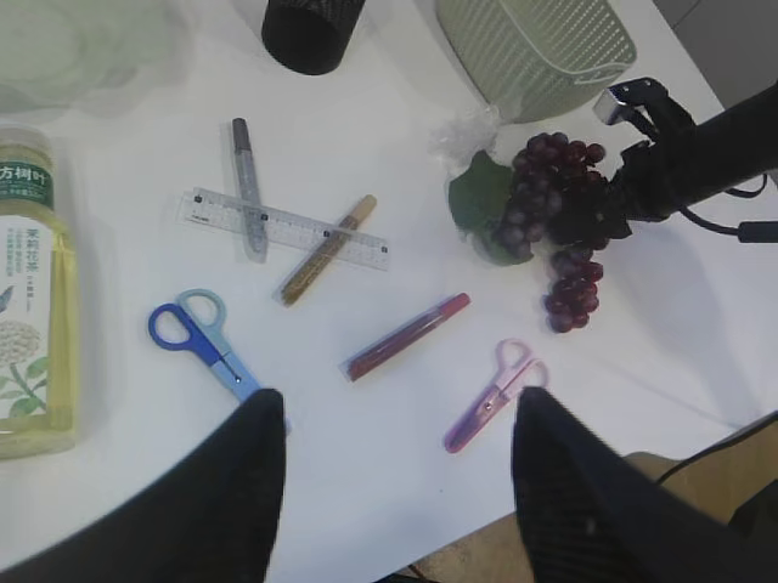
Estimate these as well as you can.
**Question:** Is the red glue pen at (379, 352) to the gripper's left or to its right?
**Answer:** Left

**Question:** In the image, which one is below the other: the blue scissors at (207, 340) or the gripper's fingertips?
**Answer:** The gripper's fingertips

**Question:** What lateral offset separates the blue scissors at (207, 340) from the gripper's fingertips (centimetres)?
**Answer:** Left: 13.0 centimeters

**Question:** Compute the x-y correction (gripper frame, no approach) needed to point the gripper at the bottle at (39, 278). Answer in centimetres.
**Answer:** Left: 20.0 centimeters, then down: 5.3 centimeters

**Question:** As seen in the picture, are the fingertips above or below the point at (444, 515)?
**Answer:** Above

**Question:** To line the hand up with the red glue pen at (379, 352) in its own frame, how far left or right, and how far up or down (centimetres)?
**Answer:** Left: 1.2 centimeters, then down: 14.8 centimeters

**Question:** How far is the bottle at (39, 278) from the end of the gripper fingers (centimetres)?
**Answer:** 29.5 centimeters

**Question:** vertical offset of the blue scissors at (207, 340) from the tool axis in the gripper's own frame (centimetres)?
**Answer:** Down: 12.0 centimeters

